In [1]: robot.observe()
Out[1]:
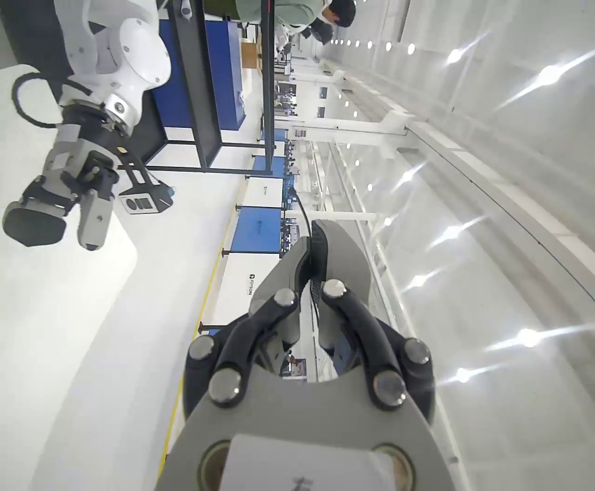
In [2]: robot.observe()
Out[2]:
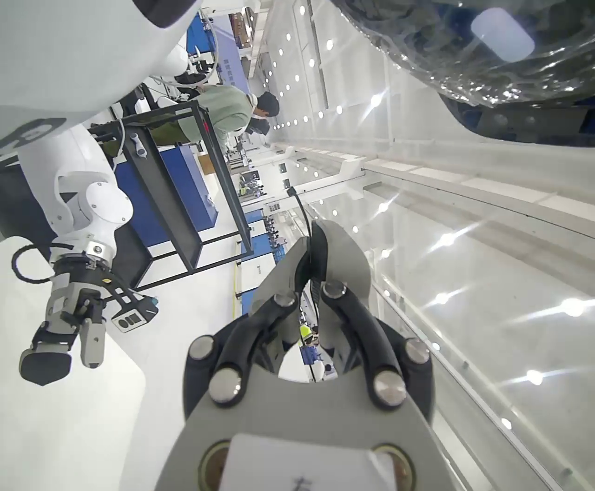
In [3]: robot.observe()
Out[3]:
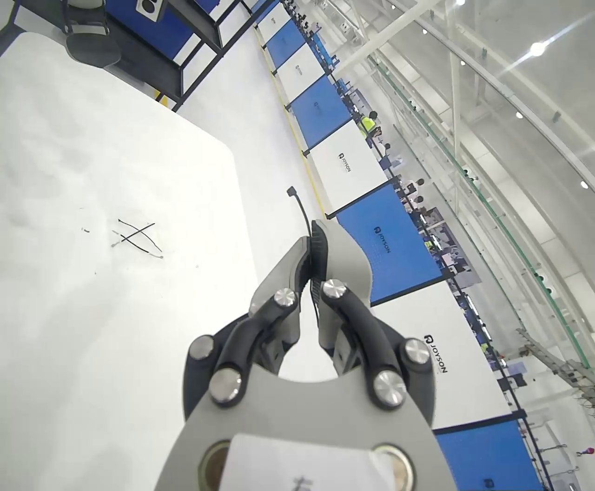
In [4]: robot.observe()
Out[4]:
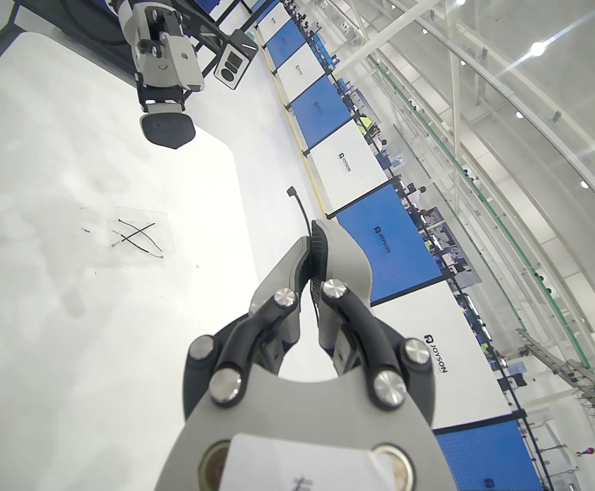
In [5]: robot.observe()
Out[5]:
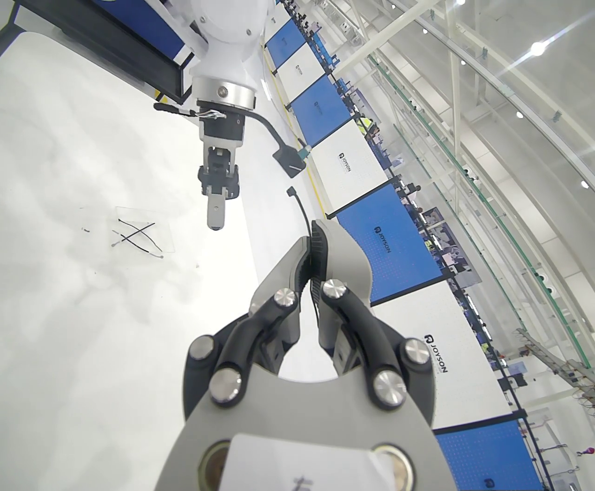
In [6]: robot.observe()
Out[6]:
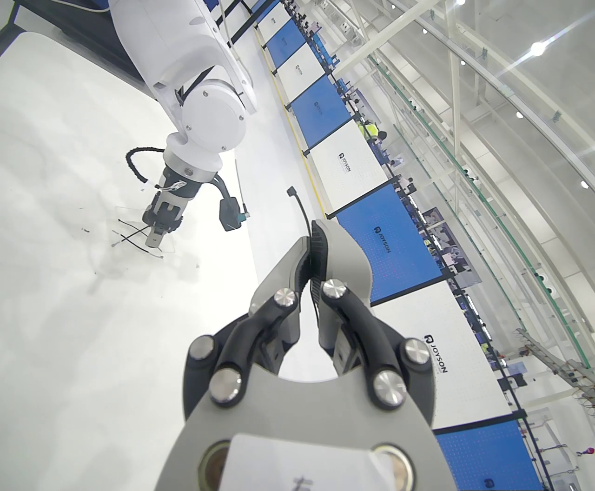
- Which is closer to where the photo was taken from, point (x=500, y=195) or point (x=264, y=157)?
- Point (x=264, y=157).
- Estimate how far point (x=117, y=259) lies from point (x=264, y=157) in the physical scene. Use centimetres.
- Approx. 283 cm.
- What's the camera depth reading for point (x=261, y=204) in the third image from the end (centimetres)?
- Approx. 237 cm.
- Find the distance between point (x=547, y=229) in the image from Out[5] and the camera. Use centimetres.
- Approx. 402 cm.
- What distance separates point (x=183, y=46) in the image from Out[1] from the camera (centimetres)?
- Approx. 86 cm.
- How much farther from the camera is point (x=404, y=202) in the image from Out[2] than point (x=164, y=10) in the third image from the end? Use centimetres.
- 404 cm.
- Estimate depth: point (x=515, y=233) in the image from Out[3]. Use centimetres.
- Approx. 429 cm.
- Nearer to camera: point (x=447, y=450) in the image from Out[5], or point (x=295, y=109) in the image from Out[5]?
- Point (x=447, y=450) in the image from Out[5].
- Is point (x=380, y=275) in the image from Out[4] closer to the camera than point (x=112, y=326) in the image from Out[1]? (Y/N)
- N.
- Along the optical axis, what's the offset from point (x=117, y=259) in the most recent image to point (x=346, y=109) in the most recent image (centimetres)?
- Approx. 371 cm.
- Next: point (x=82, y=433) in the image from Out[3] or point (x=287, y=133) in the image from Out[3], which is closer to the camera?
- Point (x=82, y=433) in the image from Out[3].
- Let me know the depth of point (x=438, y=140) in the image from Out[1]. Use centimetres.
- Approx. 368 cm.
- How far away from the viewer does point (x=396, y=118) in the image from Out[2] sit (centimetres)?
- Approx. 381 cm.
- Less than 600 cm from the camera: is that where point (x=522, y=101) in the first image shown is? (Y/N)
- Y.
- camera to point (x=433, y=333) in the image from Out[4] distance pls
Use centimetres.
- Approx. 253 cm.
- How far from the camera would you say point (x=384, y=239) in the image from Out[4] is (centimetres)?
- Approx. 315 cm.
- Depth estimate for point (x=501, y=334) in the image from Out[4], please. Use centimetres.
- Approx. 402 cm.
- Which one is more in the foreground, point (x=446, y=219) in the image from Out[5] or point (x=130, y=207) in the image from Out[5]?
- Point (x=130, y=207) in the image from Out[5].
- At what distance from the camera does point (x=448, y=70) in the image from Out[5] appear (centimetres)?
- Approx. 462 cm.
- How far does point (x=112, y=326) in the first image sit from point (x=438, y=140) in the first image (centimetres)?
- Approx. 485 cm.
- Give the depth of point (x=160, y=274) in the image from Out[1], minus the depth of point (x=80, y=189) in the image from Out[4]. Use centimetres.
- 188 cm.
